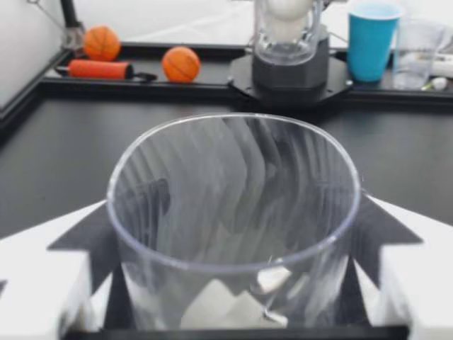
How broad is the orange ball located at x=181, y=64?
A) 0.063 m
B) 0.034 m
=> A) 0.063 m
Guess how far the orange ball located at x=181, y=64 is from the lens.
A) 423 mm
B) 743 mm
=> B) 743 mm
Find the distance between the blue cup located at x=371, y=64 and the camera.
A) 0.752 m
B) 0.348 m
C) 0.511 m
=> A) 0.752 m
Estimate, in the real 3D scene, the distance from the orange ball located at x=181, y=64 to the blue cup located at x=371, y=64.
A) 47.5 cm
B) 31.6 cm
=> B) 31.6 cm
